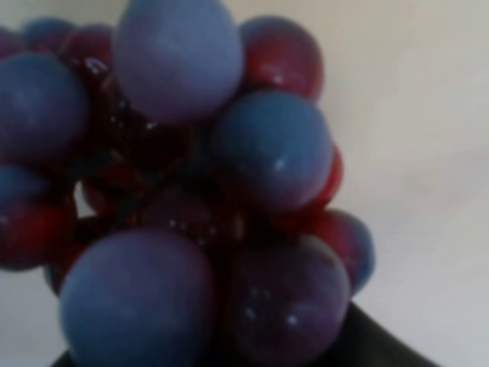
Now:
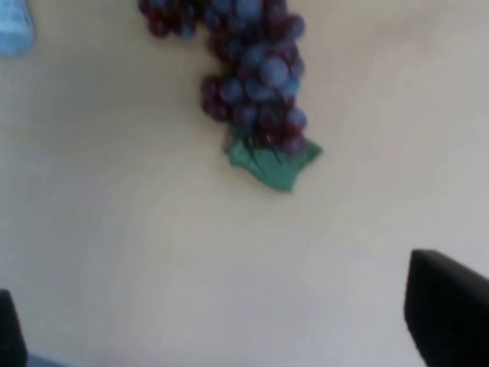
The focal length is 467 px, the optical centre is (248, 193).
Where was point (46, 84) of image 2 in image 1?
out of view
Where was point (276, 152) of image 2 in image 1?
out of view
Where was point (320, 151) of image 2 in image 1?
out of view
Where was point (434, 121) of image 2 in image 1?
out of view
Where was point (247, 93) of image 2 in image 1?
out of view
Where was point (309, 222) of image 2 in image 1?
out of view
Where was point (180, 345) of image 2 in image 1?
out of view
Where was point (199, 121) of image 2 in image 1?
out of view
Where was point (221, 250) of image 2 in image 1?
out of view
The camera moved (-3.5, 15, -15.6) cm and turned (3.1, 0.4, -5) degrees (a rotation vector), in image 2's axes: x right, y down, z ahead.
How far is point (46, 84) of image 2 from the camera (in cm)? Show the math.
Same point in image 1: out of view, so can't triangulate
Depth by eye ~ 38.7 cm
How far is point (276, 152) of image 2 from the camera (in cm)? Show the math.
Same point in image 1: out of view, so can't triangulate
Depth by eye ~ 36.8 cm
